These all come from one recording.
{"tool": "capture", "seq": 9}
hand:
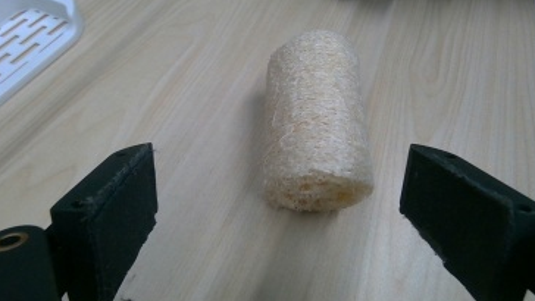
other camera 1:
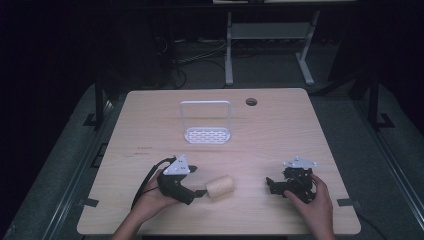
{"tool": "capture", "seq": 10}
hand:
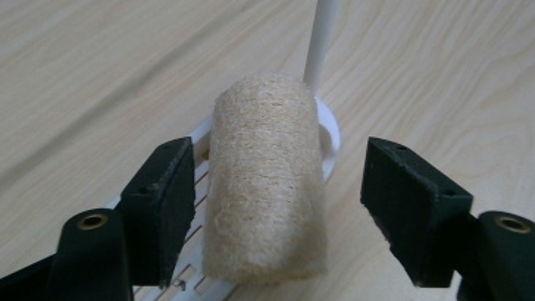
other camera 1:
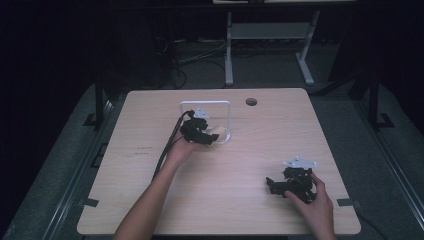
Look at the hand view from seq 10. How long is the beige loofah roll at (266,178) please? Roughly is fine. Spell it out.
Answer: Seventy-nine millimetres
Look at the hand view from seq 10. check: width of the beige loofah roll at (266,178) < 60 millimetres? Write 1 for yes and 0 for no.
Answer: 1
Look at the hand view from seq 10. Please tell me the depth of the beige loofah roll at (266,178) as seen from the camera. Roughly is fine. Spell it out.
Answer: One hundred eleven millimetres
